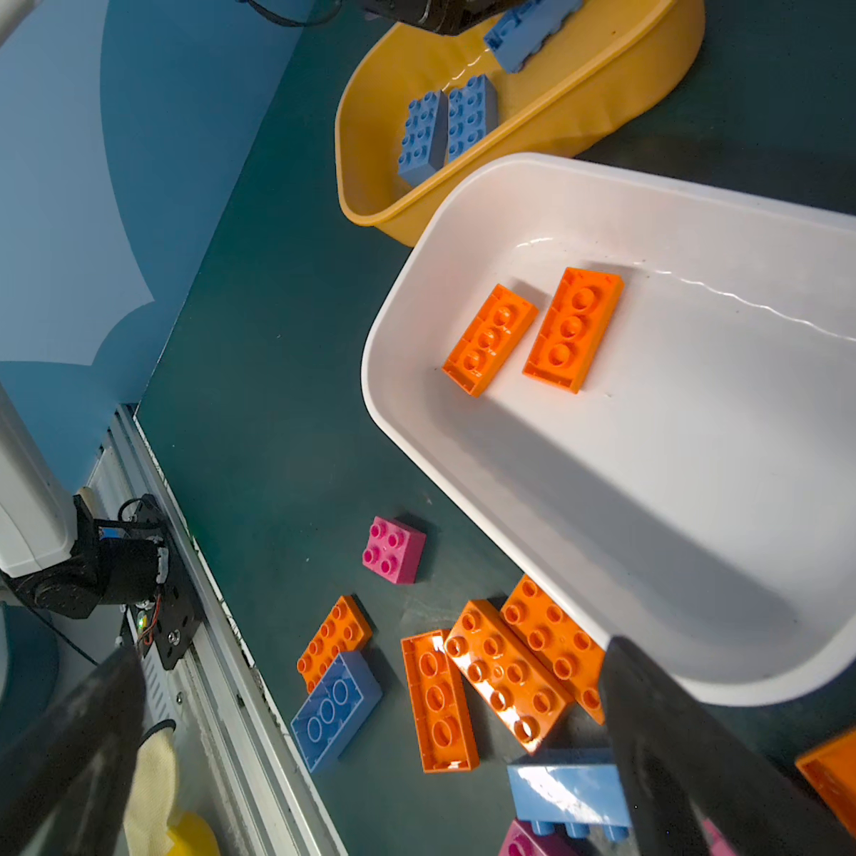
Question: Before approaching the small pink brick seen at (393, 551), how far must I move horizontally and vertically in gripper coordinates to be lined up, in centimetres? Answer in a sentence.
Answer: The in-plane displacement from the gripper axis to the small pink brick seen at (393, 551) amounts to 2.3cm right and 13.8cm down.

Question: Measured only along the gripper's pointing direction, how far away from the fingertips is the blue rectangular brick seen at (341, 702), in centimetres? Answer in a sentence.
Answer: The remaining forward travel before the fingers are even with the blue rectangular brick seen at (341, 702) is 12.9cm.

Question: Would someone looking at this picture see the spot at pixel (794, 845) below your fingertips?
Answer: Yes.

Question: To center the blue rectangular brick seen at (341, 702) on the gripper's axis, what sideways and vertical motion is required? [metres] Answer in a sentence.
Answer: The alignment correction needed for the blue rectangular brick seen at (341, 702) in the gripper's frame is 0.011m left and 0.215m down.

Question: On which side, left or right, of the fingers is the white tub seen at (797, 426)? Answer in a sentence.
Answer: To reach the white tub seen at (797, 426), the hand has to go right.

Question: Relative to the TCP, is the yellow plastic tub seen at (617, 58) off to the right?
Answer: Yes.

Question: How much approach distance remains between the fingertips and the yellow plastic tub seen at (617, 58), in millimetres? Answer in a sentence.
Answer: The approach depth from the fingertips to the yellow plastic tub seen at (617, 58) is about 230mm.

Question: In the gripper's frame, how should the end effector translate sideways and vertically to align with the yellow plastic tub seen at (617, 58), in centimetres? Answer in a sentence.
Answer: To center the yellow plastic tub seen at (617, 58) on the tool axis, the gripper moves 13.4cm right and 12.1cm up.

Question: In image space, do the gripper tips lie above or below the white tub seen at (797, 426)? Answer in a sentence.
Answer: In the image, the gripper tips are below the white tub seen at (797, 426).

